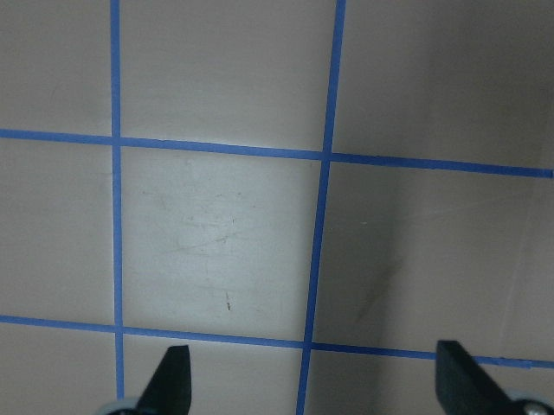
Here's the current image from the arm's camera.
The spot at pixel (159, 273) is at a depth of 49 cm.
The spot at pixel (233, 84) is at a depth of 44 cm.
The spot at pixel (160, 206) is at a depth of 47 cm.
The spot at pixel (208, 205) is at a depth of 47 cm.
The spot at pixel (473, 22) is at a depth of 42 cm.
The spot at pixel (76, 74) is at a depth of 44 cm.
